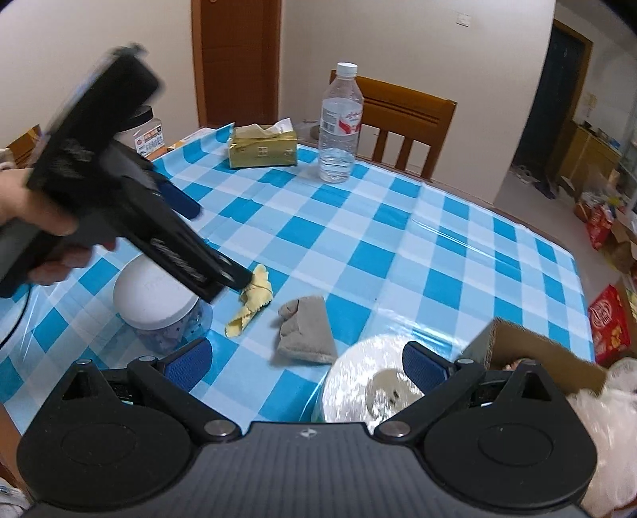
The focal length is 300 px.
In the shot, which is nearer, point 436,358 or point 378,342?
point 436,358

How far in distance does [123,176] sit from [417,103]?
2.739 ft

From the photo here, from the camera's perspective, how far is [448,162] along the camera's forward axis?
1787mm

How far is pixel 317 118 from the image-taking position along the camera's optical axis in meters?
2.003

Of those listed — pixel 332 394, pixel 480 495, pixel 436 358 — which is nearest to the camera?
pixel 480 495

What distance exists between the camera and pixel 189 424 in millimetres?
61

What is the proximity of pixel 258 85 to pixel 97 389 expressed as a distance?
226.7 centimetres

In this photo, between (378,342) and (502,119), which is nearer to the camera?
(378,342)

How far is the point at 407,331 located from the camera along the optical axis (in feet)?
1.074

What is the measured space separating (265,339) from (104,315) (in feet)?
0.697

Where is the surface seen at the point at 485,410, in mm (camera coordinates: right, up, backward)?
(46, -35, -61)

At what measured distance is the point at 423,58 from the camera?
138.7 centimetres

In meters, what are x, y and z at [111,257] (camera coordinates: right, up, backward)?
(-0.295, 0.024, -0.372)

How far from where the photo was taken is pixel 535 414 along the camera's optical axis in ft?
0.177

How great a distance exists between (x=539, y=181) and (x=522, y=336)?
334.5 centimetres

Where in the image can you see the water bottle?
[338, 127]

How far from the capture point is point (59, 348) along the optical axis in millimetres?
267

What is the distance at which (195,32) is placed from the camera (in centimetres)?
102.8
